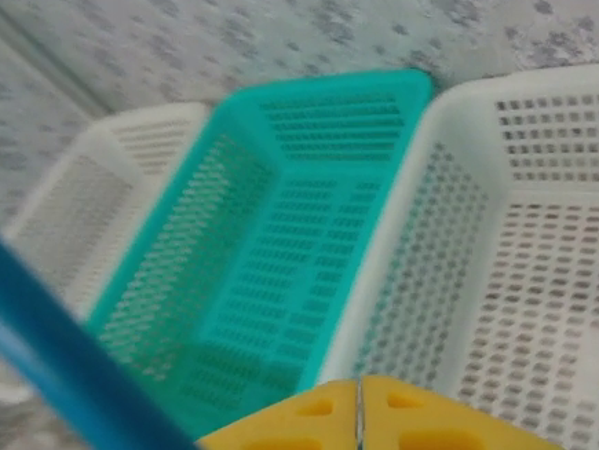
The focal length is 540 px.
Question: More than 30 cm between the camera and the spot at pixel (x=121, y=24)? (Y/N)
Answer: Y

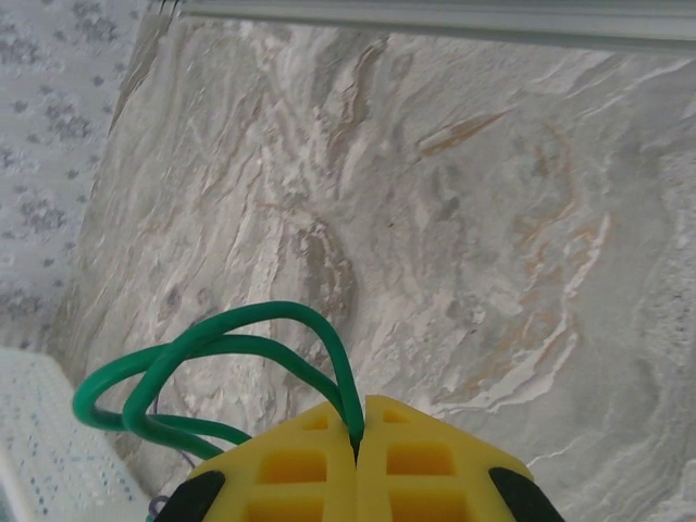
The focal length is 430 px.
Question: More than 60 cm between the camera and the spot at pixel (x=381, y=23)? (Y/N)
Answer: N

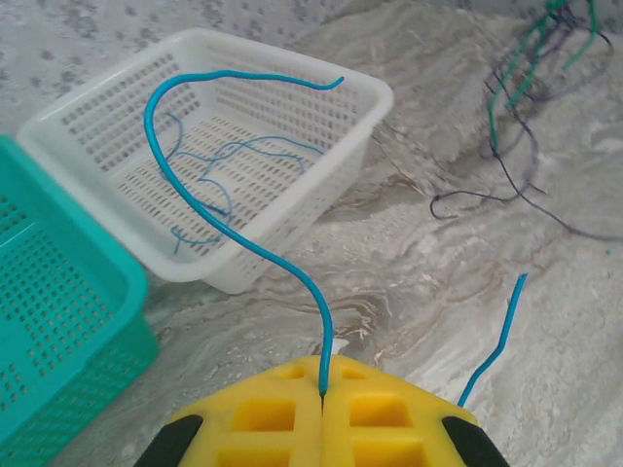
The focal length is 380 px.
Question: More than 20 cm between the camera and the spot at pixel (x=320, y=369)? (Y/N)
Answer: N

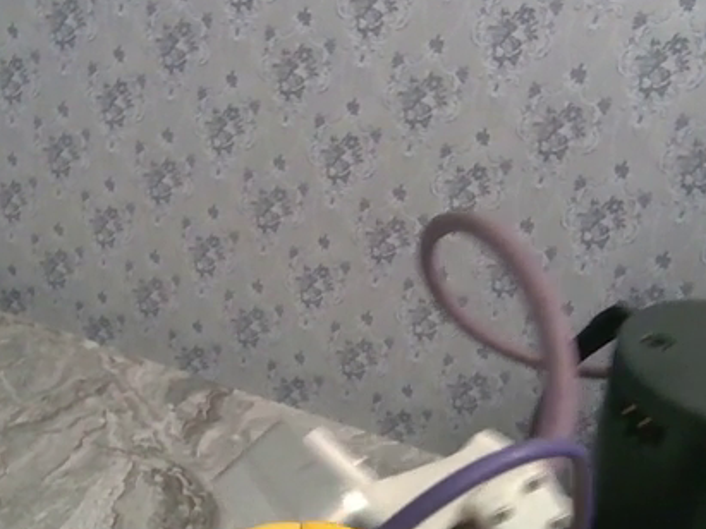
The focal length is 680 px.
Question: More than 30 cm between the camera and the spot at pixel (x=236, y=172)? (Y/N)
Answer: Y

